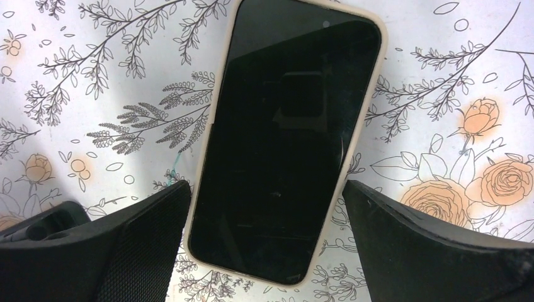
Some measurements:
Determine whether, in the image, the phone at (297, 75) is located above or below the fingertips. above
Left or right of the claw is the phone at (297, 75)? right
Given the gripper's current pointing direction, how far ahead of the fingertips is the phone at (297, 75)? approximately 28 millimetres
